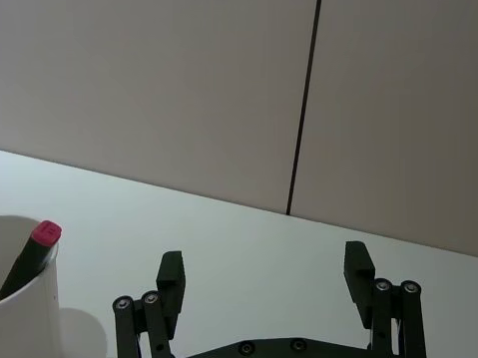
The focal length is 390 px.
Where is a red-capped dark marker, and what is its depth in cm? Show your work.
Location: (32, 259)
Edges: (17, 258), (39, 271)
Size in pixels = √((39 - 17)² + (271 - 258)²) = 26 px
True size ≈ 1.4 cm
Depth = focal length · true size / size in pixels = 390 · 1.4 / 26 = 21.0 cm
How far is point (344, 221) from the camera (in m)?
0.450
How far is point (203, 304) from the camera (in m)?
0.348
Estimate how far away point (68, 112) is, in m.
0.480
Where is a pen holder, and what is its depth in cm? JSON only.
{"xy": [5, 341], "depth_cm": 23.0}
